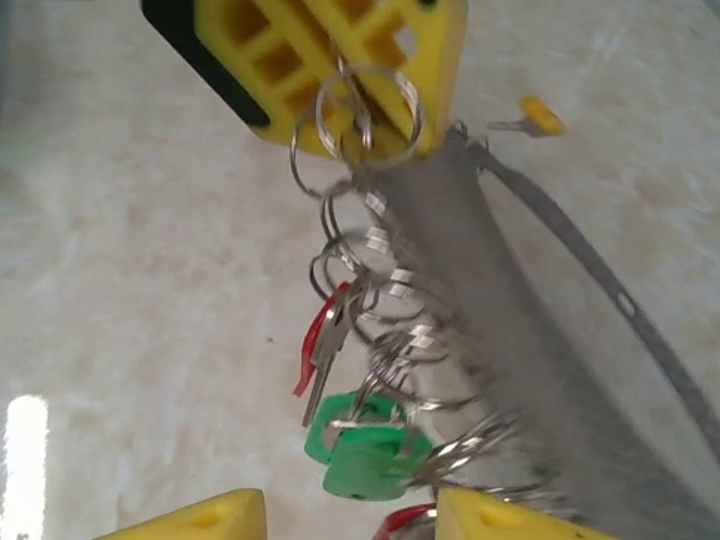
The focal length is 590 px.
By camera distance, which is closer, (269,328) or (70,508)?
(70,508)

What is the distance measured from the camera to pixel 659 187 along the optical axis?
0.486 metres

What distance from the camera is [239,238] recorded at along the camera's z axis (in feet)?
1.318

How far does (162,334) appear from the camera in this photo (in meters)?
0.354

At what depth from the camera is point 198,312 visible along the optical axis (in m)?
0.366

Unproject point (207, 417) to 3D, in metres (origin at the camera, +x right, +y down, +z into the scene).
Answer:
(-0.088, 0.085, 0.329)

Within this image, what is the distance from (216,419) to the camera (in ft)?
1.080

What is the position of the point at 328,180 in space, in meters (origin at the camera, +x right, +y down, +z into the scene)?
(-0.024, -0.067, 0.443)

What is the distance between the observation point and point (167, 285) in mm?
373

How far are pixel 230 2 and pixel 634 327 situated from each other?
367mm

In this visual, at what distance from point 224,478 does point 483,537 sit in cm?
26.8

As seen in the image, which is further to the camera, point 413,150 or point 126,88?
point 126,88

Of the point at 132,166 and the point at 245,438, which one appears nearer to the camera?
the point at 245,438

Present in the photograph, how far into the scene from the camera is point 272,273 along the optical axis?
389 millimetres

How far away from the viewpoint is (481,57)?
552 millimetres

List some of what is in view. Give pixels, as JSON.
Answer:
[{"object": "keys", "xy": [357, 454]}]

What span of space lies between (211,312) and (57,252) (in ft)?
0.362

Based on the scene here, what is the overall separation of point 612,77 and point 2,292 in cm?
54.0
